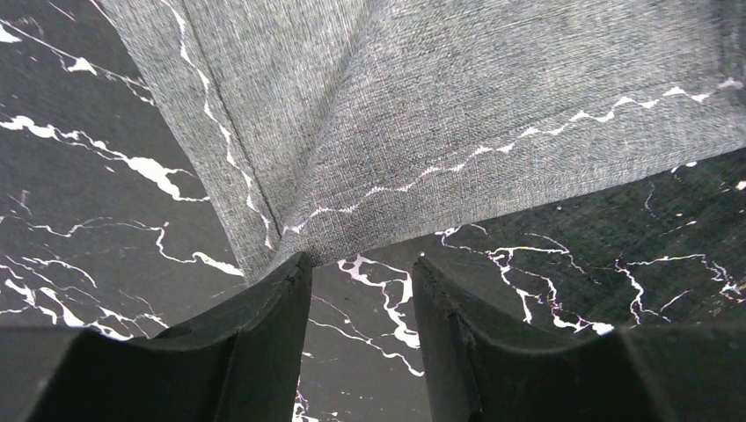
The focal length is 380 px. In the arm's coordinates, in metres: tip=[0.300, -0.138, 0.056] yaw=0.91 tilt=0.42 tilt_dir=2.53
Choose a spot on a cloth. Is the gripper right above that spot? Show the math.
Cloth: pixel (387, 120)
Going straight down, the gripper lands at: (361, 237)
Gap right in the image ≈ 0.010 m
Gap up in the image ≈ 0.049 m
Image right, in the arm's axes = (cos(yaw), sin(yaw)) = (cos(0.91), sin(0.91)) = (0.614, 0.790)
Image up, in the arm's axes = (-sin(yaw), cos(yaw)) = (-0.790, 0.614)
Move = gap right × image right + gap up × image up = 0.010 × (0.614, 0.790) + 0.049 × (-0.790, 0.614) = (-0.033, 0.038) m
Goal = tip + move = (0.300, -0.138) + (-0.033, 0.038) = (0.267, -0.100) m
Length of the move = √((-0.033)² + 0.038²) = 0.050 m
Lined up (within 0.02 m)? 0.050 ≥ 0.02, so no
